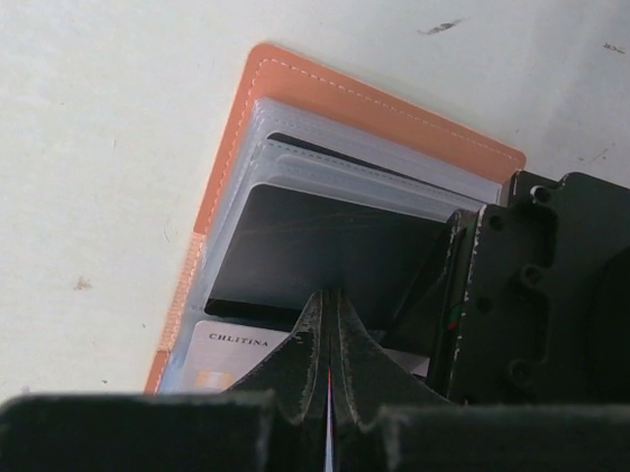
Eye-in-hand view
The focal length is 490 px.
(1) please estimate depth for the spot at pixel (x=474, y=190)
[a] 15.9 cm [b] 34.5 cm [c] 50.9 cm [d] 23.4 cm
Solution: a
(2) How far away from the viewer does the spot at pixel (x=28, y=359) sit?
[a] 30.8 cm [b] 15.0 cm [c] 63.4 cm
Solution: b
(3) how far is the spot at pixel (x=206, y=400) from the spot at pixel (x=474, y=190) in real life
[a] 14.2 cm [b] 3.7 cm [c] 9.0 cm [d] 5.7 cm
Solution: a
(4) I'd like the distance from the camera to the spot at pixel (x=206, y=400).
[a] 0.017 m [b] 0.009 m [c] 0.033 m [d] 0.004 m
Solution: c
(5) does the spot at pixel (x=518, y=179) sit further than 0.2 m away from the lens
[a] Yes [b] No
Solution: b
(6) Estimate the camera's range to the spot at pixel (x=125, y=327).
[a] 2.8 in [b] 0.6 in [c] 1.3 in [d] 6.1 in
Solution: d
